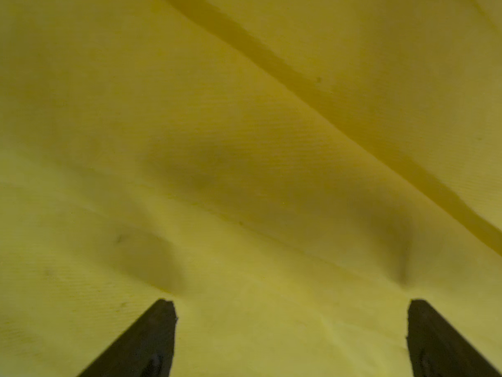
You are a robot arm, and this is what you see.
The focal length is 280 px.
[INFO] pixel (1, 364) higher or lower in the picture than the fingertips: lower
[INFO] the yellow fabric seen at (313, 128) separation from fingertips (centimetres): 6.0
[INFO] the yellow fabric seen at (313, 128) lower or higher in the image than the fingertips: higher
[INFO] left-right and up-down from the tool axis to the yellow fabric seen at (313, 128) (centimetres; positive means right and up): 0.7, 5.4
